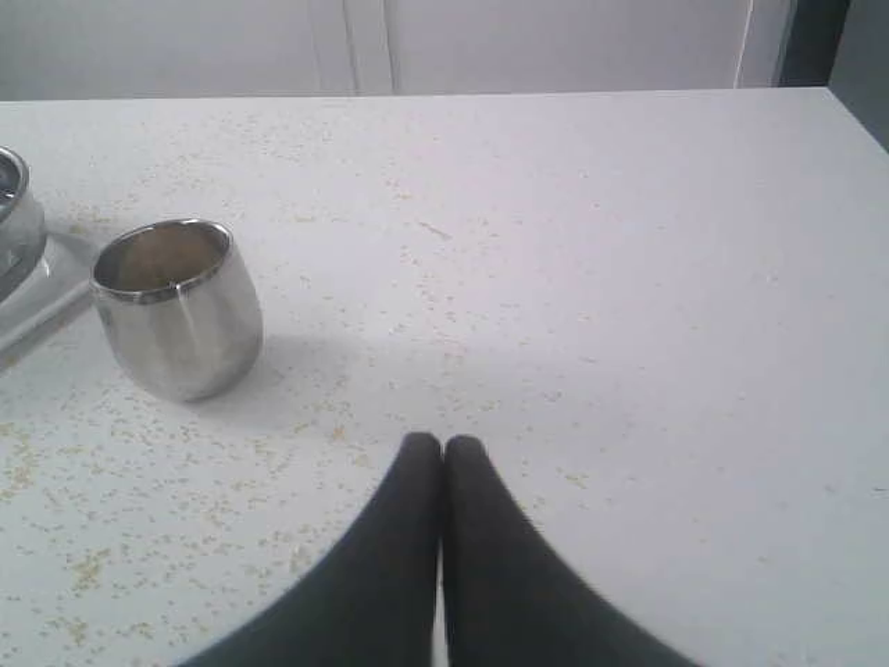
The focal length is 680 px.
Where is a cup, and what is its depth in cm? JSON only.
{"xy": [177, 306], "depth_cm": 32.0}
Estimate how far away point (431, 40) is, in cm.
112.5
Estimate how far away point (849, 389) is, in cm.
35.0
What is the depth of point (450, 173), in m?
0.574
